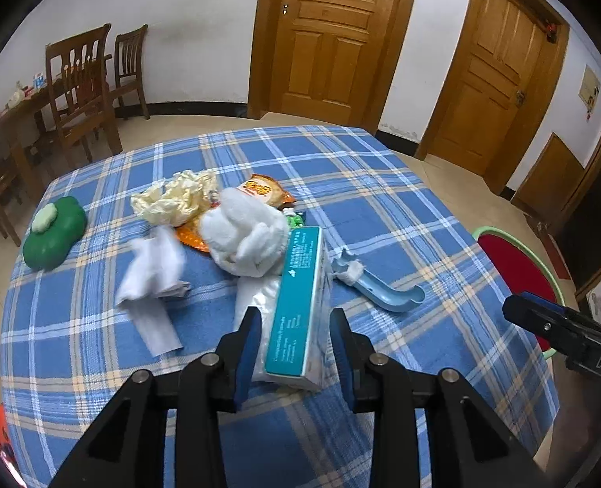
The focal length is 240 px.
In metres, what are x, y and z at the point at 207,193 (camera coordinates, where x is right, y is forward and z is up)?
(-0.075, 0.181, 0.041)

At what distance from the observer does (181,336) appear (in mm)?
137

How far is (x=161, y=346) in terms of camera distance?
125 mm

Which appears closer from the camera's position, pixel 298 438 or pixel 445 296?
pixel 298 438

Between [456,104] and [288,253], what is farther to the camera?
[456,104]

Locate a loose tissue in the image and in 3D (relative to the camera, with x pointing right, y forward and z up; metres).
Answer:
(153,268), at (-0.078, 0.111, -0.012)

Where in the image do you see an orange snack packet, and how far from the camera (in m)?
(263,189), 0.206 m

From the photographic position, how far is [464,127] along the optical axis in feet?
5.035

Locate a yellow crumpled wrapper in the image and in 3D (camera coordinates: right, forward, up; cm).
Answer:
[173,196], at (-9.8, 16.4, 3.7)

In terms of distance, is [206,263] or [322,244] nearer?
[322,244]

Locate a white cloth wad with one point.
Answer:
[243, 232]

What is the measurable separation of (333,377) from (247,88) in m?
1.904

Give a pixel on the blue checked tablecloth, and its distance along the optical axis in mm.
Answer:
(381,212), 243 mm

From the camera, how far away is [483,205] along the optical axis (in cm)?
146.8

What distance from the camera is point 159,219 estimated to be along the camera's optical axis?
6.49 inches

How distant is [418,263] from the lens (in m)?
0.205

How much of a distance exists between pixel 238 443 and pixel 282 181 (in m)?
0.241

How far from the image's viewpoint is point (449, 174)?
1.642 metres

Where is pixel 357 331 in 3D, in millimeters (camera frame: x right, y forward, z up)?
(40, 158, -61)

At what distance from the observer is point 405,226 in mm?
235

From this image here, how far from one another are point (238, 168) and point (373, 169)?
175 mm

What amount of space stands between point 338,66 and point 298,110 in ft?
1.665
